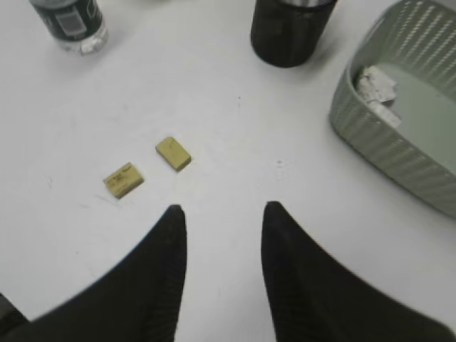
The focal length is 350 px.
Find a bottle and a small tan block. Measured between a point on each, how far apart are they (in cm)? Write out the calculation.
Bottle: at (75, 21), depth ≈ 34.8 cm
Small tan block: at (125, 178), depth ≈ 33.9 cm
Offset in the image plane ≈ 16.3 cm
Depth offset = 34.8 - 33.9 = 0.9 cm
Distance = sqrt(offset in the image plane^2 + depth offset^2) = sqrt(16.3^2 + 0.9^2) = 16.3 cm
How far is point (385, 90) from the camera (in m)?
0.382
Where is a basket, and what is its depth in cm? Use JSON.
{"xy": [410, 43], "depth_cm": 39.0}
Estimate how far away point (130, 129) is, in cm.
36.8
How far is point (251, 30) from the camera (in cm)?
39.5
